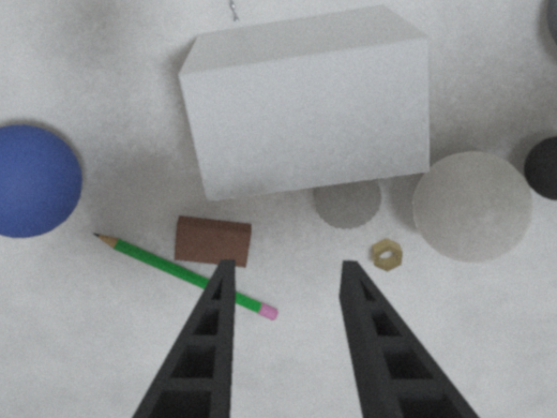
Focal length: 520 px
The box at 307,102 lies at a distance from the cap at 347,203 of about 119 millimeters.
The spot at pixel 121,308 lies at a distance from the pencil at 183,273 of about 64 millimeters.
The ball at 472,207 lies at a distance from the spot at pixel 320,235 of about 110 millimeters.
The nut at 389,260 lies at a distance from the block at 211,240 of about 126 millimeters.
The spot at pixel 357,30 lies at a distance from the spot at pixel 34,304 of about 307 millimeters.
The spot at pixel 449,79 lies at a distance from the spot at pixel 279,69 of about 141 millimeters.
